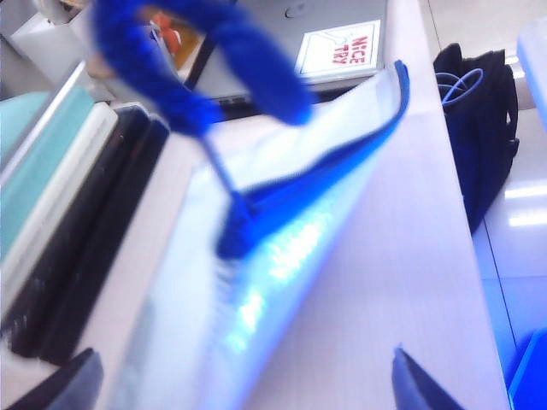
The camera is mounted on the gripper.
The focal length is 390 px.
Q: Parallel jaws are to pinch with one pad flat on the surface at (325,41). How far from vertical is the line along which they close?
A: 1 deg
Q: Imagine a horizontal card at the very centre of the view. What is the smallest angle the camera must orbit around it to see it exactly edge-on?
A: 47 deg
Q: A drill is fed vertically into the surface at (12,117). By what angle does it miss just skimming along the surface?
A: 88 deg
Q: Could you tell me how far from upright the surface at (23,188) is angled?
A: 16 deg
